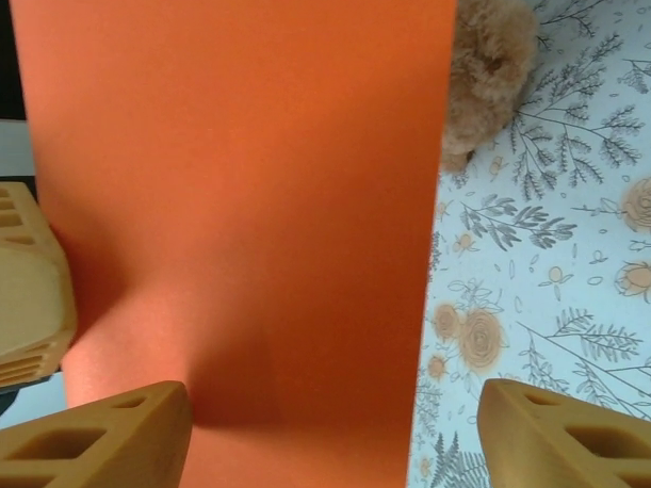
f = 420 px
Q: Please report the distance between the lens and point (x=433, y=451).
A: around 332mm
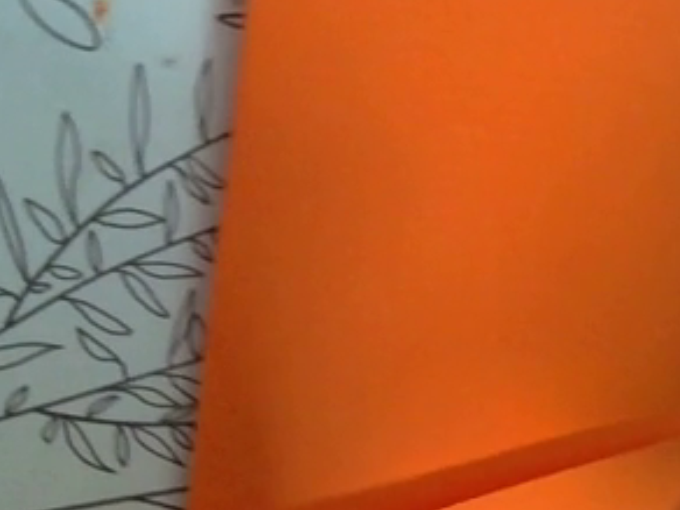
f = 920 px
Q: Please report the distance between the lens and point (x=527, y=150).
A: around 113mm
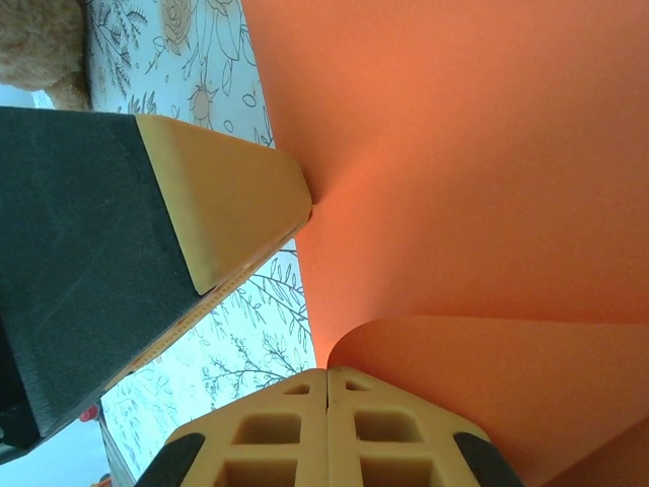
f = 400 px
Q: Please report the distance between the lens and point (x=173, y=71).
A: around 155mm
